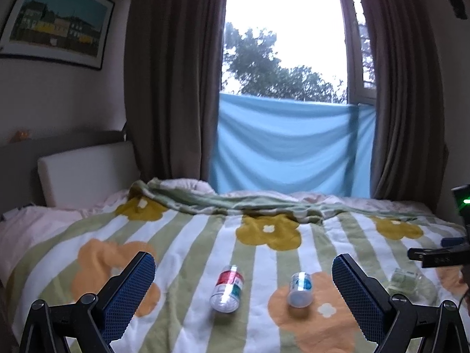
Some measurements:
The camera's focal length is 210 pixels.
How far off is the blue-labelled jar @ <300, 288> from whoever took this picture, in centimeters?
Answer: 43.5 cm
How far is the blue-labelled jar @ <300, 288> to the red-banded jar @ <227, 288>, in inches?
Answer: 6.5 in
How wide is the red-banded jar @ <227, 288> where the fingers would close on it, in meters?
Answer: 0.059 m
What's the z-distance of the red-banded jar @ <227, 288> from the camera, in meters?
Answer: 0.427 m
